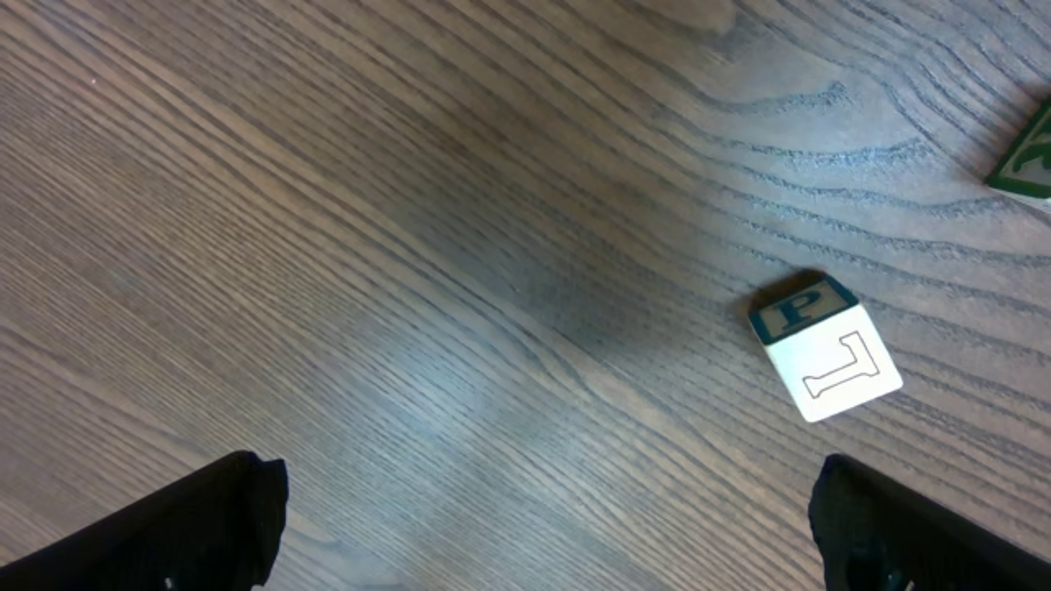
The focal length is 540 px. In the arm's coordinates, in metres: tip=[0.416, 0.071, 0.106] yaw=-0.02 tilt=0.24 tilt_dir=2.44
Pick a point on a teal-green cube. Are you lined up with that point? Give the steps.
Teal-green cube: pixel (1020, 178)
Going straight down, the gripper lands at: (580, 298)
Offset right in the image: about 0.122 m
Offset up in the image: about 0.049 m
Image right, in the arm's axes = (cos(yaw), sin(yaw)) = (cos(-0.02), sin(-0.02)) = (1.000, -0.020)
Image up, in the arm's axes = (-sin(yaw), cos(yaw)) = (0.020, 1.000)
Move = offset right * image right + offset up * image up = 0.122 * (1.000, -0.020) + 0.049 * (0.020, 1.000) = (0.123, 0.047) m
Target = tip + move = (0.416, 0.071) + (0.123, 0.047) = (0.539, 0.118) m
Distance to move = sqrt(0.123^2 + 0.047^2) = 0.132 m
Lined up (within 0.02 m)? 0.132 >= 0.02, so no
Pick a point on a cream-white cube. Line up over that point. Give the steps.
Cream-white cube: pixel (815, 330)
Going straight down, the gripper lands at: (580, 298)
Offset right in the image: about 0.072 m
Offset up in the image: about 0.004 m
Image right, in the arm's axes = (cos(yaw), sin(yaw)) = (cos(-0.02), sin(-0.02)) = (1.000, -0.020)
Image up, in the arm's axes = (-sin(yaw), cos(yaw)) = (0.020, 1.000)
Move = offset right * image right + offset up * image up = 0.072 * (1.000, -0.020) + 0.004 * (0.020, 1.000) = (0.072, 0.003) m
Target = tip + move = (0.416, 0.071) + (0.072, 0.003) = (0.488, 0.074) m
Distance to move = sqrt(0.072^2 + 0.003^2) = 0.072 m
Lined up before moving (within 0.02 m)? 0.072 >= 0.02, so no
